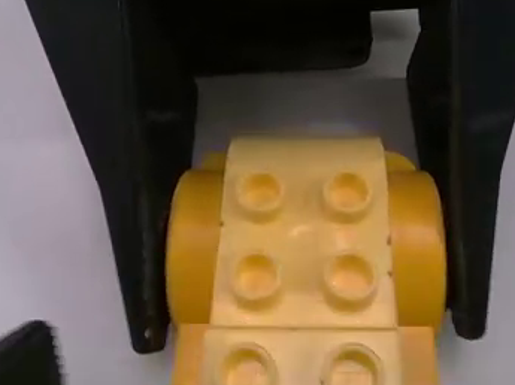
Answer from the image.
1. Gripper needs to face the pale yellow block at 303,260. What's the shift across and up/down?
0.1 cm right / 0.8 cm up
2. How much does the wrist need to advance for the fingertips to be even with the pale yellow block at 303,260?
about 1.3 cm
